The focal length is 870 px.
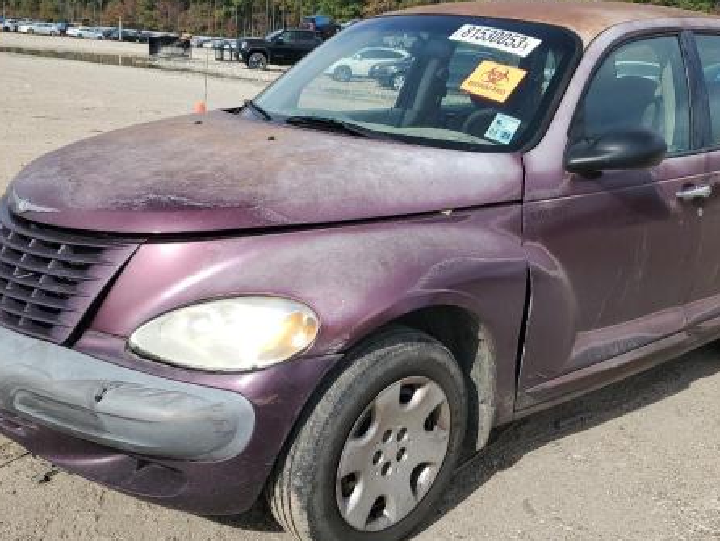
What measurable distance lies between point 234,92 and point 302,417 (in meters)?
20.8

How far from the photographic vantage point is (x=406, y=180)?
2891mm

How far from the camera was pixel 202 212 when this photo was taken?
8.30 ft

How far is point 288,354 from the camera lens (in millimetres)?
2444

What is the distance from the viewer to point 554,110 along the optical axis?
3.28 meters

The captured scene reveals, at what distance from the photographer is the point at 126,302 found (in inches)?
97.6

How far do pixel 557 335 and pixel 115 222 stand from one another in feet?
5.50

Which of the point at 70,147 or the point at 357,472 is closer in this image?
the point at 357,472

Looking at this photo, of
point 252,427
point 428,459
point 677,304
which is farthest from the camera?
point 677,304

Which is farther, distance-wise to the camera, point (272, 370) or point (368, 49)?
point (368, 49)

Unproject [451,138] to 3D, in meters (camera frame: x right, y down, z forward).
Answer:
(0.35, -0.50, 3.31)

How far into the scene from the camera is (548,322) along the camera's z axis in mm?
3208

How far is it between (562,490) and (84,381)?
193 cm

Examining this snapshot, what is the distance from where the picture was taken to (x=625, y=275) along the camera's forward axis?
11.6 feet

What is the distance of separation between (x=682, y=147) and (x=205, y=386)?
2464 millimetres

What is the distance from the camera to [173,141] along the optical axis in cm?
325

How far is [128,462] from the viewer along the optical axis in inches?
99.4

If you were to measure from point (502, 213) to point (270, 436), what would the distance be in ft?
3.82

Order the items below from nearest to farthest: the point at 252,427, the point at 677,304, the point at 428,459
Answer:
the point at 252,427 → the point at 428,459 → the point at 677,304

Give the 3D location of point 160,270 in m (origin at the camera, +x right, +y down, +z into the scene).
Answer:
(-0.56, 0.00, 2.48)

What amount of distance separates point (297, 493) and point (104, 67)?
31675mm

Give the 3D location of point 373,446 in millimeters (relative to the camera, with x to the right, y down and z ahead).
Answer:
(43, 554, 2745)

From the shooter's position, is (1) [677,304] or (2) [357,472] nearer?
(2) [357,472]
